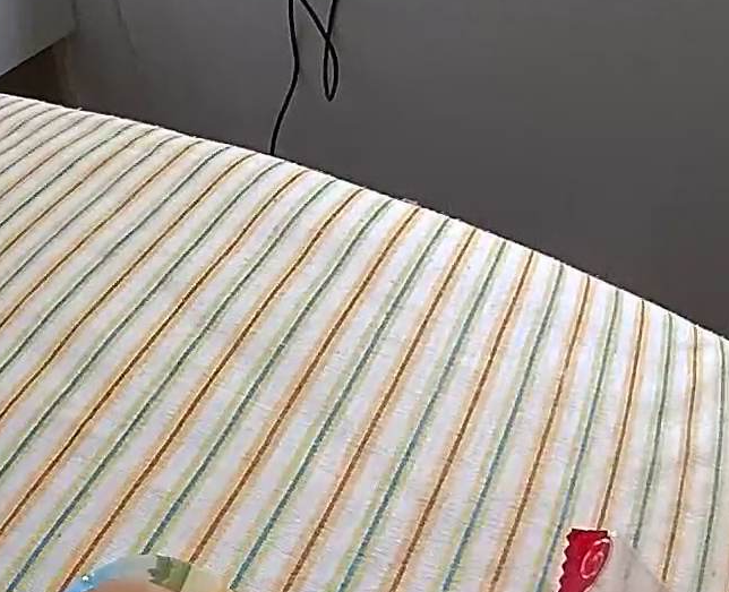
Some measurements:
Depth reading at the spot at pixel (523,328), in centimeters? Tell me briefly. Looks like 18.9 cm.
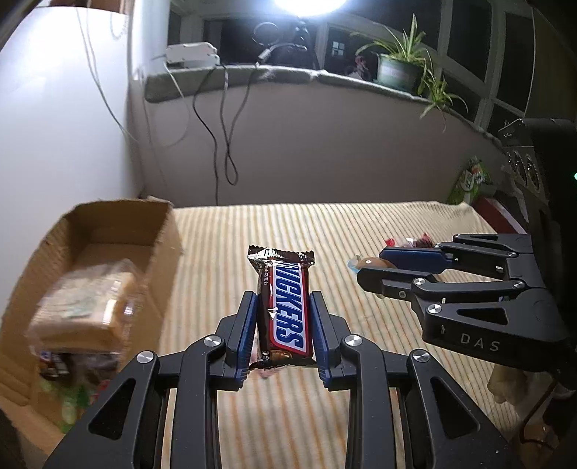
Depth reading at the spot at pixel (421,129), in centimeters? Tell me briefly. Looks like 60.5 cm.
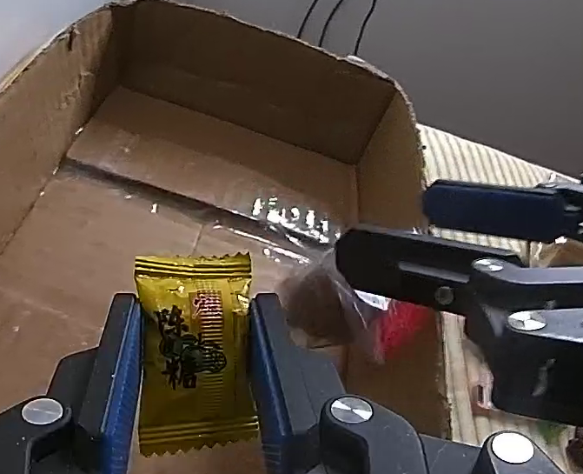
Depth reading at the spot at pixel (256,55), in centimeters? Tell me briefly. Looks like 29.0 cm.
